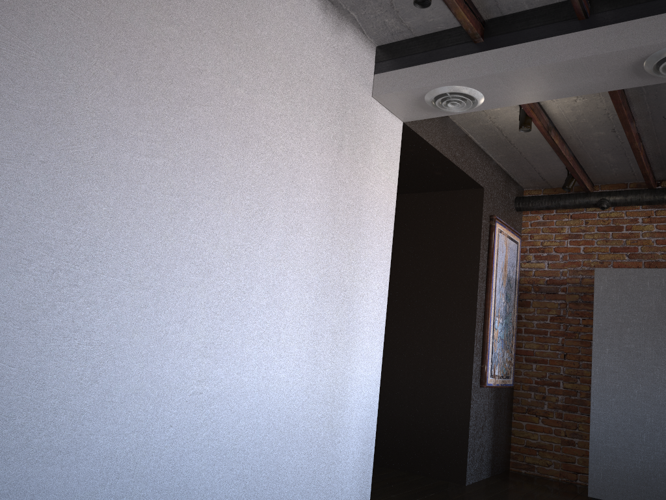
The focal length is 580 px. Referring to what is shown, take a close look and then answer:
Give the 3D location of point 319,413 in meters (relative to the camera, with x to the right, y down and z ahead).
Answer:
(-0.07, 0.81, 2.91)

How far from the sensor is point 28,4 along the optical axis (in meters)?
1.71

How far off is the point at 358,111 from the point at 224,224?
1.25 metres

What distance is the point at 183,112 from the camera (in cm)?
220

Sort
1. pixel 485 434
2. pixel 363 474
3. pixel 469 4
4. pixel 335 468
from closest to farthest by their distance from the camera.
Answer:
pixel 469 4 → pixel 335 468 → pixel 363 474 → pixel 485 434

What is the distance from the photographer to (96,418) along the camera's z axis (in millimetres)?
1888

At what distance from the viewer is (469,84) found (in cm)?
310

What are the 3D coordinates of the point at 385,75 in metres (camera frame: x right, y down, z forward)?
(0.30, -1.03, 3.34)

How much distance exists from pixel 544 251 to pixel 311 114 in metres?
3.56

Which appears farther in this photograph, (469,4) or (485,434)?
(485,434)

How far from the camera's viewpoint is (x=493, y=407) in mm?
5065

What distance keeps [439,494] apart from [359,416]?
1.37 m

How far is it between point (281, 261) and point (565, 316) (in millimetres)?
3685

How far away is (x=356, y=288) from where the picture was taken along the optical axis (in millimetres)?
3215

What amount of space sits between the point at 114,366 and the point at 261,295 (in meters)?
0.77

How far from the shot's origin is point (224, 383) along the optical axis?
237 centimetres

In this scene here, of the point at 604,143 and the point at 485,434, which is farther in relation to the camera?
the point at 485,434

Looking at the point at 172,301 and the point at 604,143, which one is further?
the point at 604,143

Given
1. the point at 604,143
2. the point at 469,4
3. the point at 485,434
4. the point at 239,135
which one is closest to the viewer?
the point at 239,135

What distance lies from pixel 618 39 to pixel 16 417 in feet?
9.26

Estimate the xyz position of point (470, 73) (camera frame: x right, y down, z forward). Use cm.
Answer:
(72, -95, 303)

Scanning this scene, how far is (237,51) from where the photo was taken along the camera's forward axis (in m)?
2.44

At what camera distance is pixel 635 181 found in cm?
527
